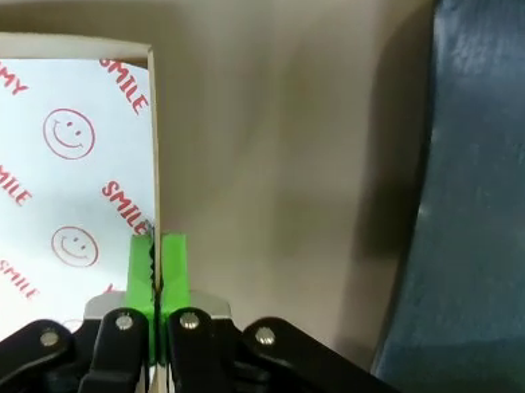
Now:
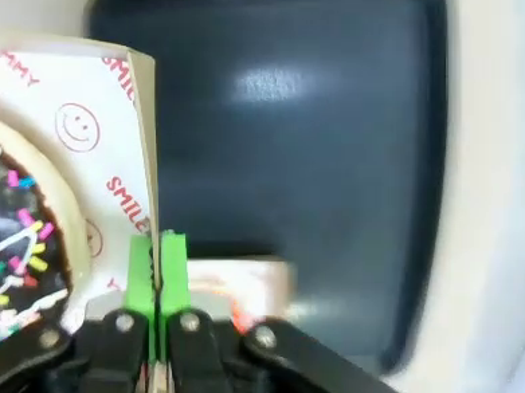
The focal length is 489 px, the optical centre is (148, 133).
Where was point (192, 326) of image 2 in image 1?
on the gripper
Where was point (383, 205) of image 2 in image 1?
out of view
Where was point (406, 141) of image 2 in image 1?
out of view
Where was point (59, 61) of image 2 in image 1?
moved
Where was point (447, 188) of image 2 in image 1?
out of view
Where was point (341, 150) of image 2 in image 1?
out of view
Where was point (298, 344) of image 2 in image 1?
on the gripper
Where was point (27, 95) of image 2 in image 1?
moved
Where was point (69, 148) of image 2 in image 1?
moved
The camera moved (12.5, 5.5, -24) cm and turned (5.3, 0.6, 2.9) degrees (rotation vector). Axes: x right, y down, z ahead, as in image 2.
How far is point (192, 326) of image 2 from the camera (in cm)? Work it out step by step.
Match in image 1: it moves with the camera, so can't triangulate
Estimated depth ≈ 10.0 cm
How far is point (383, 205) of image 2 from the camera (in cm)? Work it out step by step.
Match in image 1: out of view, so can't triangulate
Estimated depth ≈ 38.8 cm
